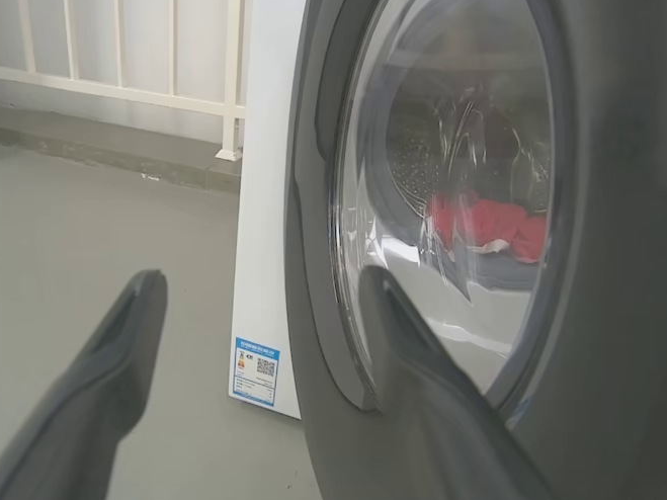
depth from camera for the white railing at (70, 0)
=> ~1.39 m.
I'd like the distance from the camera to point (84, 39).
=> ~1.45 m.
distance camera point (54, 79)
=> ~1.49 m.
